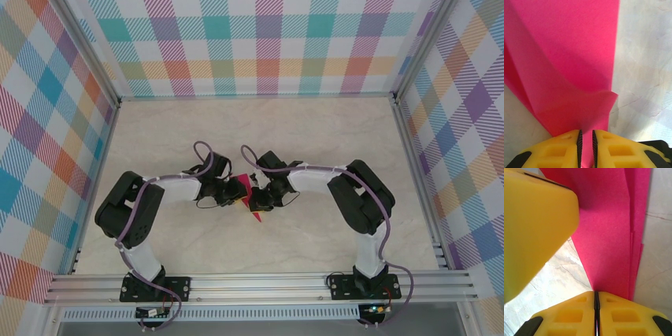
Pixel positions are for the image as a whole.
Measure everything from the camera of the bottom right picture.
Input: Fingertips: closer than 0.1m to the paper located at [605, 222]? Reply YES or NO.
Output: YES.
